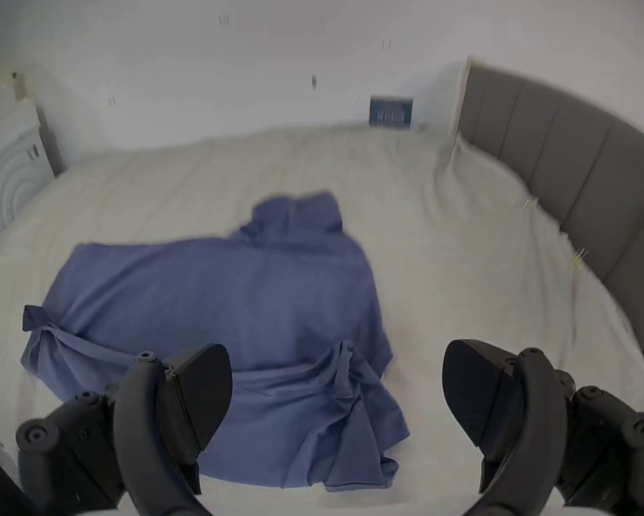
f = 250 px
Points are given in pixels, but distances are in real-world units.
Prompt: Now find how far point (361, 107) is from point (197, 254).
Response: Looks like 83.2 cm.

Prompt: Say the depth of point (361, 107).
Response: Around 85.9 cm.

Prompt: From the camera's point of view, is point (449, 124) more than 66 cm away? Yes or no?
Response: yes

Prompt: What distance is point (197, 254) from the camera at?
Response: It's 41.6 cm away.

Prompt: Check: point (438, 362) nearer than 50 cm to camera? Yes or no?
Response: yes

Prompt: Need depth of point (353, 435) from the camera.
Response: It's 22.1 cm away.

